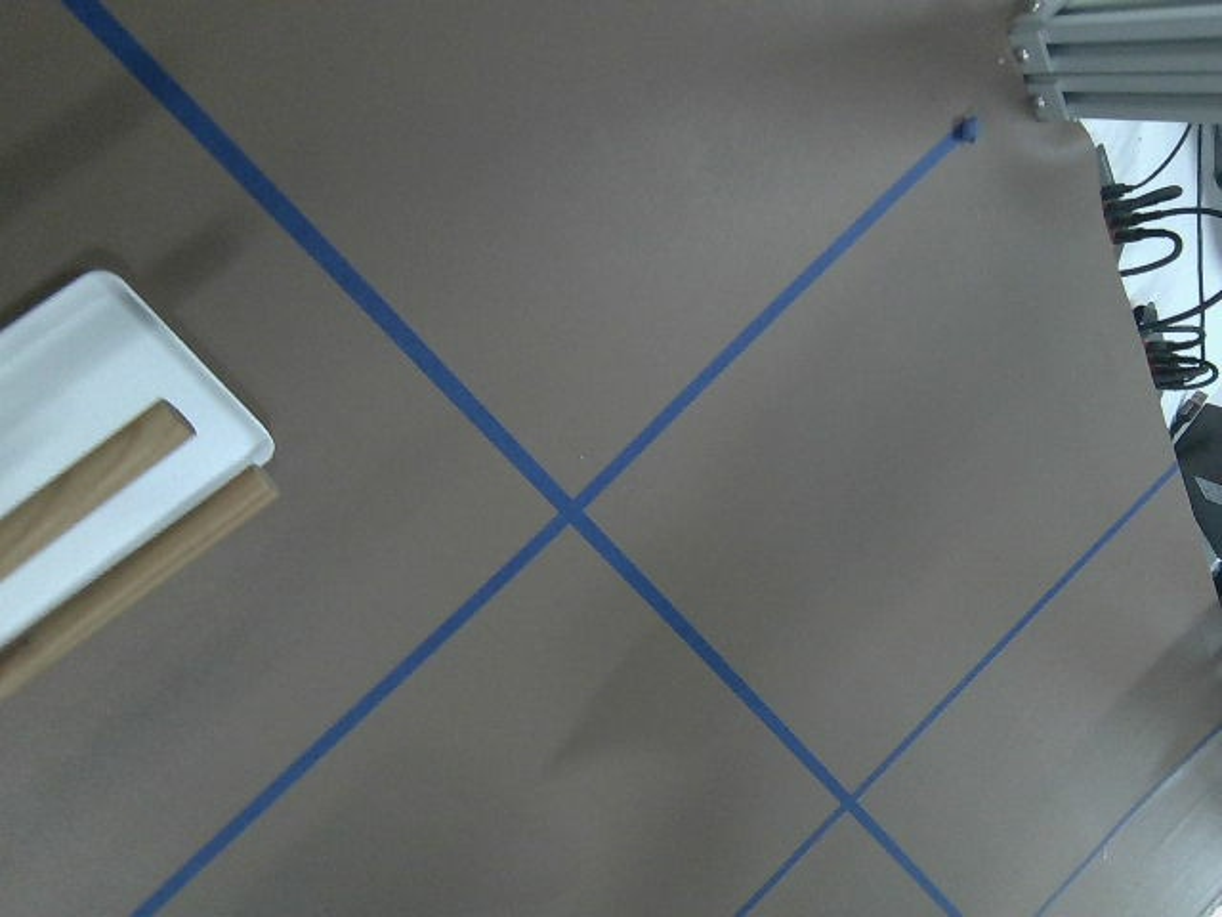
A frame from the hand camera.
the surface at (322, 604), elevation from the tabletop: 0.000m
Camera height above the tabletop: 0.411m
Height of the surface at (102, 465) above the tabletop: 0.133m
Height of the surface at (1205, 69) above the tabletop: 0.103m
